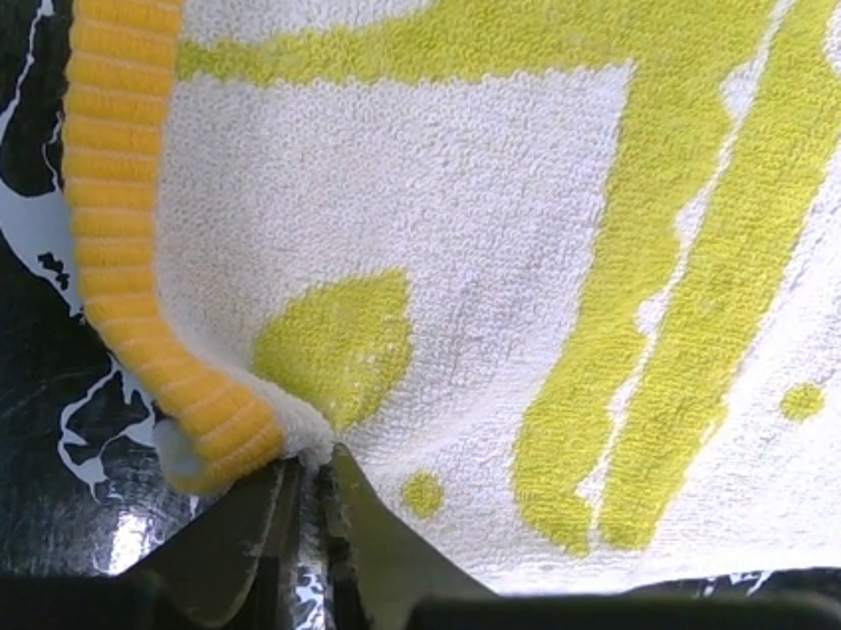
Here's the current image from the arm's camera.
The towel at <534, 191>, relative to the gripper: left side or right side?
Right.
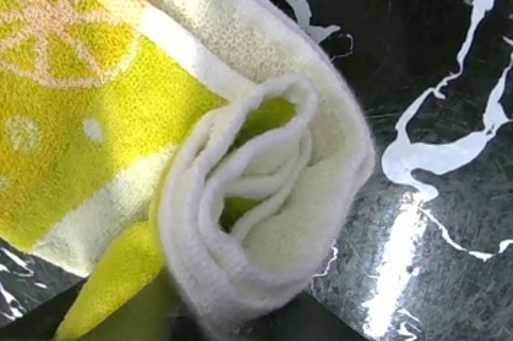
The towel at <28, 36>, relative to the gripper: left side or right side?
Left.
